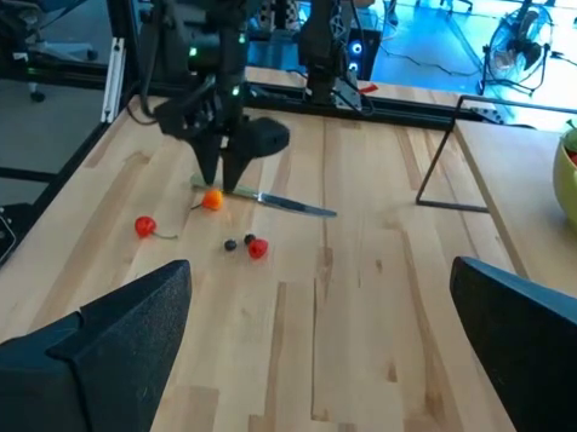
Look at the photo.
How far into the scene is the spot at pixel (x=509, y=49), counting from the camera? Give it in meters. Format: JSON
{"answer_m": 2.96}

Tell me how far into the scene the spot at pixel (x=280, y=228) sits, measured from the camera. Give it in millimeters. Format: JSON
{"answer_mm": 537}

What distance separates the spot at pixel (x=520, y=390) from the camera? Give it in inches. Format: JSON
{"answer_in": 3}

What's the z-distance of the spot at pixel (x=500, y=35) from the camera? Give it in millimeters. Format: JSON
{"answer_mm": 2973}

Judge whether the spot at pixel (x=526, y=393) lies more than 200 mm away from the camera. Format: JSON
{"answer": false}

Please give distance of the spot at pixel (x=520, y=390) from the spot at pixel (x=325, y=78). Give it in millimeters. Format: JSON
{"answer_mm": 713}

